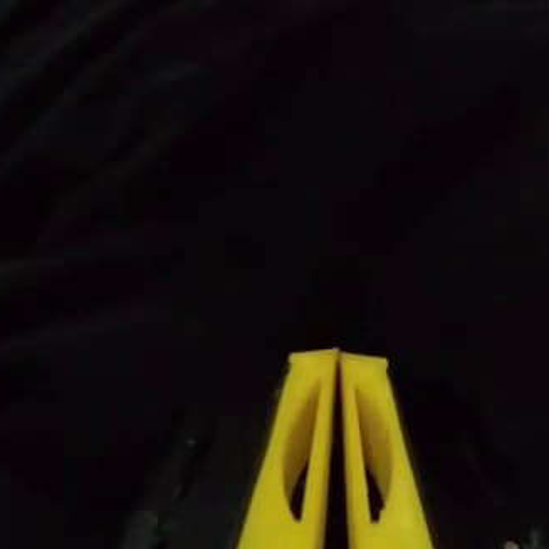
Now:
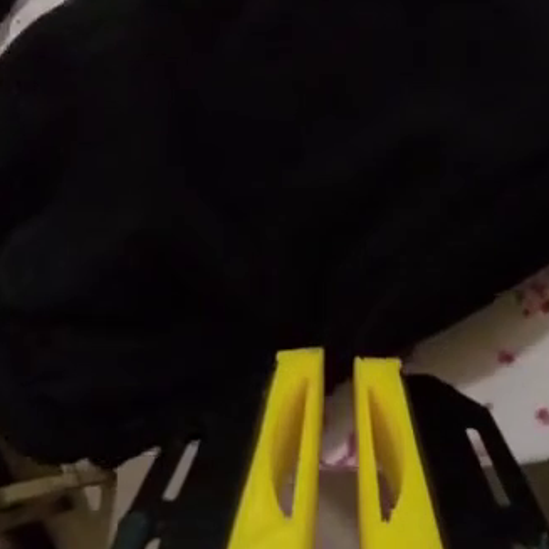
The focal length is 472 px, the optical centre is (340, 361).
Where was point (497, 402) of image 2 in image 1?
out of view
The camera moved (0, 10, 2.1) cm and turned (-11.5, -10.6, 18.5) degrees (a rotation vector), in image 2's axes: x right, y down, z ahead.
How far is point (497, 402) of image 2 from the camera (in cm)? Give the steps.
Same point in image 1: out of view, so can't triangulate
Depth by eye ≈ 19.3 cm
